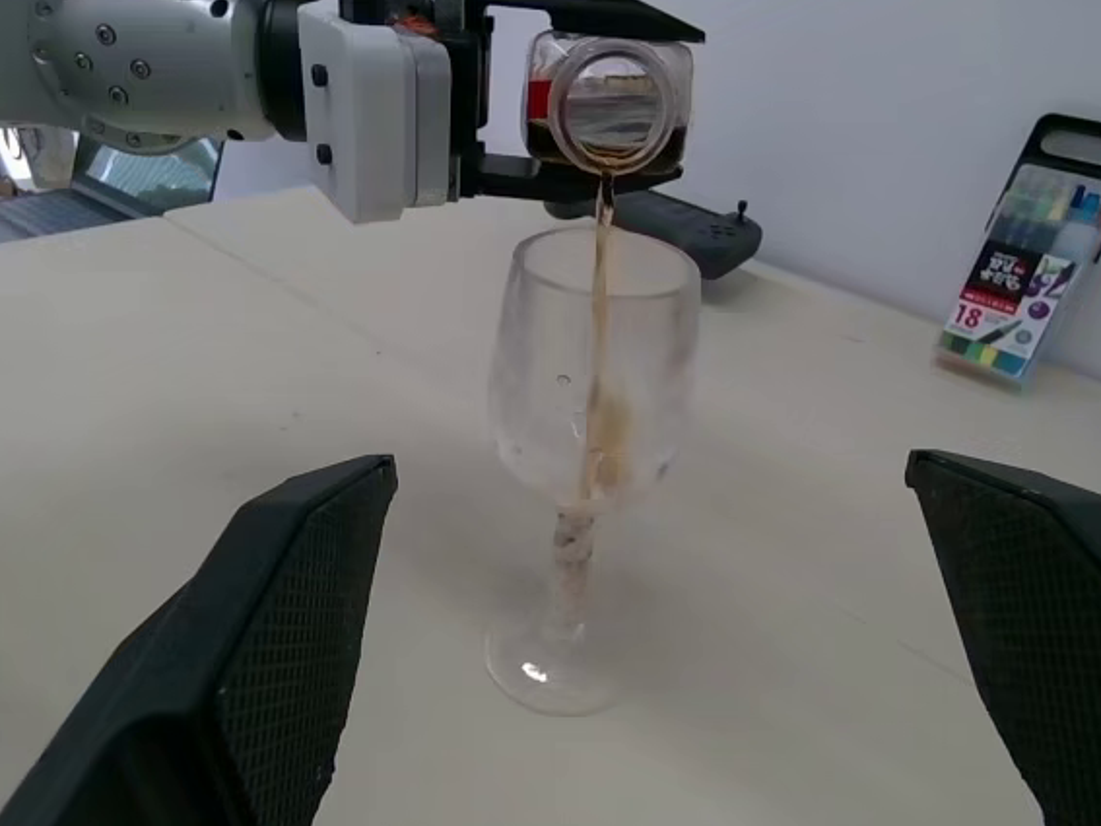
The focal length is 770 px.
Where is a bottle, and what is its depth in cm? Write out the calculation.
Position in the image: (606, 109)
Opposite edges: (525, 98), (689, 113)
Apparent size = √((689 - 525)² + (113 - 98)²) = 165 px
Actual size ≈ 5.2 cm
Distance from the camera = focal length × actual size / apparent size = 770 × 5.2 / 165 = 24.3 cm
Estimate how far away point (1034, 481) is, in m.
0.083
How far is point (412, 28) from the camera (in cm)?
22.5
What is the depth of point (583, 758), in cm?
27.8
